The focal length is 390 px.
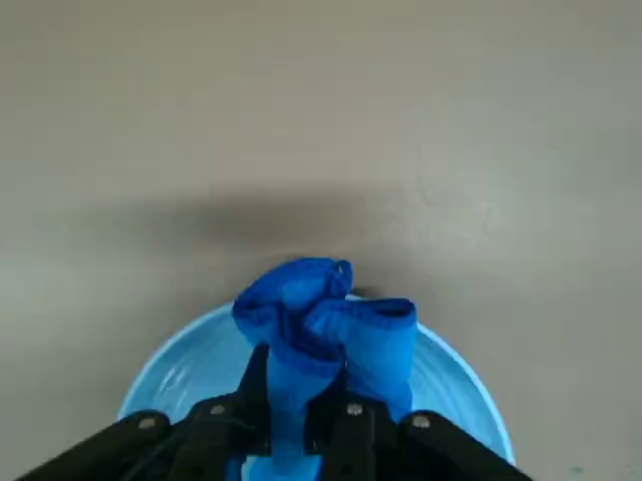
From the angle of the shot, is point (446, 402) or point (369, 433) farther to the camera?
point (446, 402)

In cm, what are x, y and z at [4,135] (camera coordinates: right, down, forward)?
(-17.1, -5.8, 20.6)

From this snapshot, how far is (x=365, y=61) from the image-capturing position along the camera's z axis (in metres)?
0.195

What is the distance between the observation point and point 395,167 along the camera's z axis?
197mm

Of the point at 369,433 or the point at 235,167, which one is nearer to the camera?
the point at 369,433

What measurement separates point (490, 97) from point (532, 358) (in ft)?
0.444

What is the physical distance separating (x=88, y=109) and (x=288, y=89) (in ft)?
0.349

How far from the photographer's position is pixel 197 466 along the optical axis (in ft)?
0.251

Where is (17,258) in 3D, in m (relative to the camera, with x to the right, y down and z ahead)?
(-0.167, 0.007, 0.210)

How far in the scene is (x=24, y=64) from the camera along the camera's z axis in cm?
20.3

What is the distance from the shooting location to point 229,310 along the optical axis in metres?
0.181

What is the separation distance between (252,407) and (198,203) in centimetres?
12.7

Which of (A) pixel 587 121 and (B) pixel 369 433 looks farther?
(A) pixel 587 121

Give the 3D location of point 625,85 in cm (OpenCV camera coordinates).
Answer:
(14.8, -7.8, 18.9)

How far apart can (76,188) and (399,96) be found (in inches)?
6.95

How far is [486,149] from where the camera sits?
19.5 centimetres

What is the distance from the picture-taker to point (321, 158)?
199mm

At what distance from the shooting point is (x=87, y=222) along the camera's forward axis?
20.7 cm

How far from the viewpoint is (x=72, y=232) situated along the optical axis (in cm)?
20.7

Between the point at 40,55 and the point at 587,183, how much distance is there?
0.950 feet

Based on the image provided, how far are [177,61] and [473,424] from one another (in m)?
0.236
